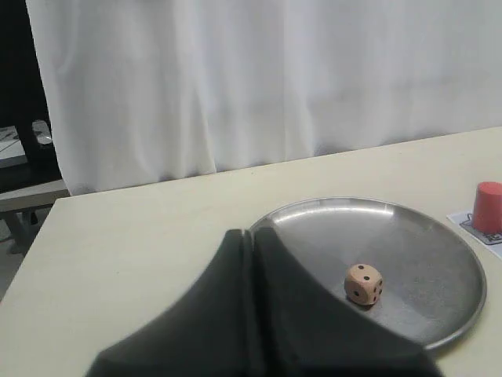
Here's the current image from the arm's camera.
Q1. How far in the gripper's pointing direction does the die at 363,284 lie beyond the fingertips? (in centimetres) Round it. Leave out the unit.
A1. 21

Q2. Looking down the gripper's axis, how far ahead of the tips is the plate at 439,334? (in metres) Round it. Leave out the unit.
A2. 0.17

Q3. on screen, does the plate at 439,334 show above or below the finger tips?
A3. below

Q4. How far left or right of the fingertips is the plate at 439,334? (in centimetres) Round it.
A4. right by 16

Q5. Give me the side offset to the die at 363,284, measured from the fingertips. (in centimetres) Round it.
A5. right by 11

